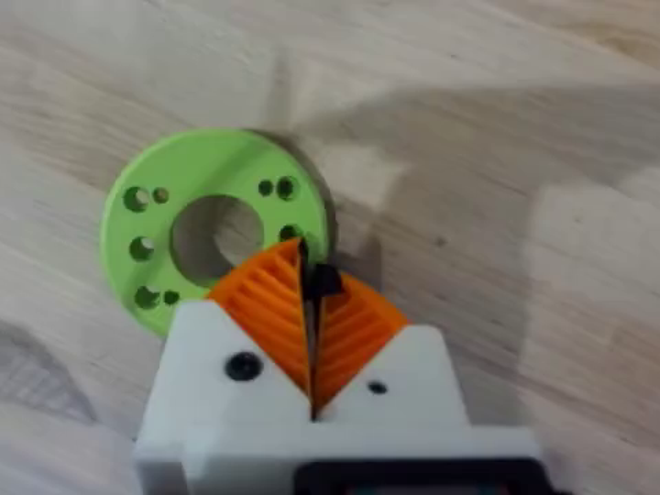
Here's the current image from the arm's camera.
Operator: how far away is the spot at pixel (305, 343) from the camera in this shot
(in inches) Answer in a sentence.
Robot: The spot at pixel (305, 343) lies at roughly 6.0in from the camera.
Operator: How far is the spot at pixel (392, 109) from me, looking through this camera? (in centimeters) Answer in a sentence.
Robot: The distance from the camera to the spot at pixel (392, 109) is 20.9cm.
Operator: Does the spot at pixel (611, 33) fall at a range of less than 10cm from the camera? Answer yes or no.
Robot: No.
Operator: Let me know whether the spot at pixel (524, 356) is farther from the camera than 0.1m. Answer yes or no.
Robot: Yes.
